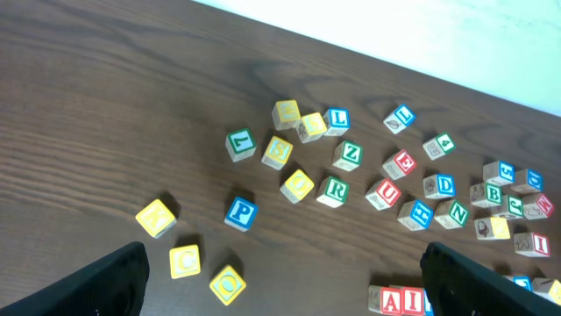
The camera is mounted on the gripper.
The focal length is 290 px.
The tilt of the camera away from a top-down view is 24°.
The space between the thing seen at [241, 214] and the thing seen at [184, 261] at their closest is 0.040 m.
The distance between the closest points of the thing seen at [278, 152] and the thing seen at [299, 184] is 0.018 m.
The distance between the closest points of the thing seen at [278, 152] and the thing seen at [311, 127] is 0.029 m.
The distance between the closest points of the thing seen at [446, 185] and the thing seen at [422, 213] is 0.036 m.
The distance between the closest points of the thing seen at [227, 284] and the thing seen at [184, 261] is 0.016 m.
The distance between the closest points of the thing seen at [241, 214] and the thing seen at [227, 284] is 0.041 m.
